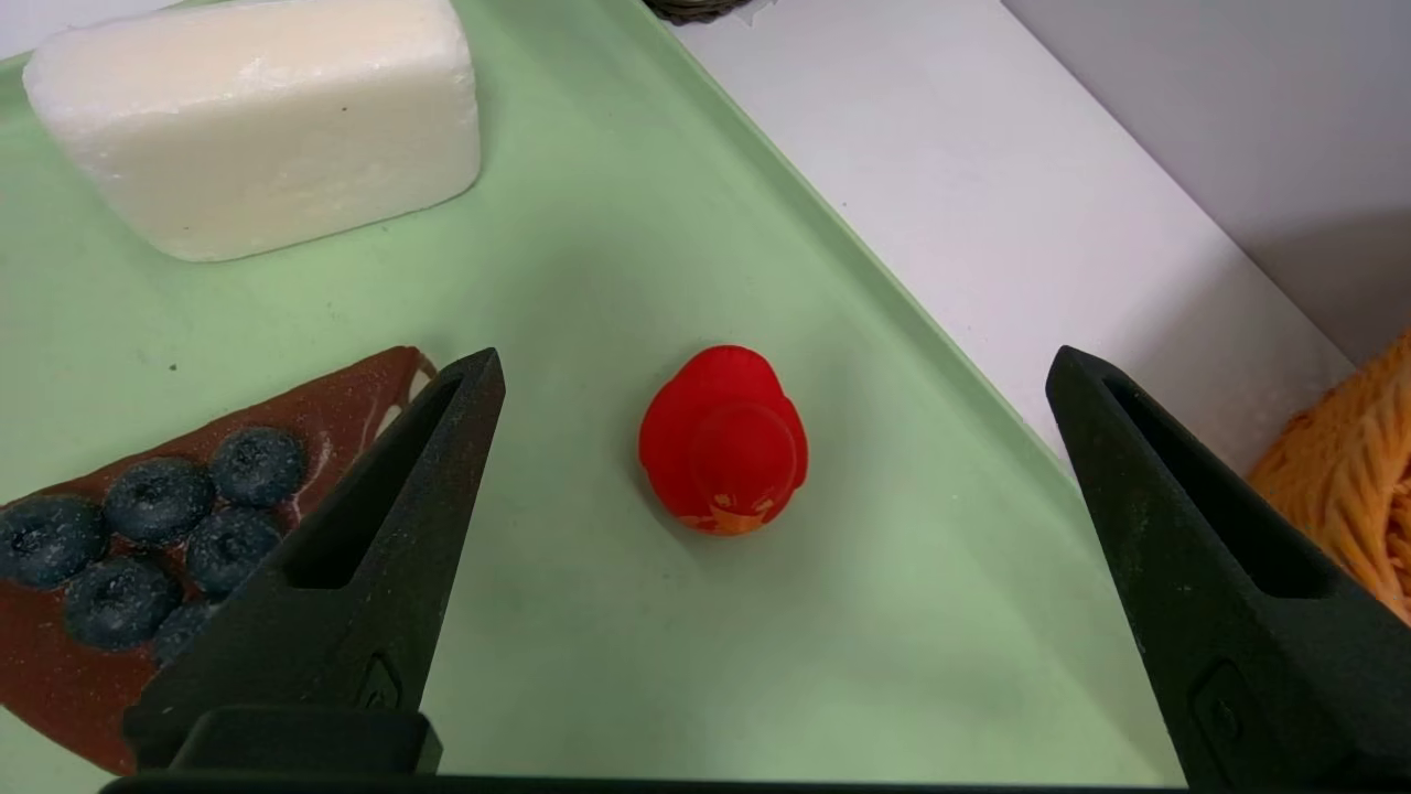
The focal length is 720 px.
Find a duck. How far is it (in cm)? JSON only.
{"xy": [722, 441], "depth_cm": 17.1}
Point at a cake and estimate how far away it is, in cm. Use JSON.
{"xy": [133, 518], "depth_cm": 12.4}
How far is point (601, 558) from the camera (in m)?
0.19
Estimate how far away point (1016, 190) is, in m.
0.28
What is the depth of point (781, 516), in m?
0.21
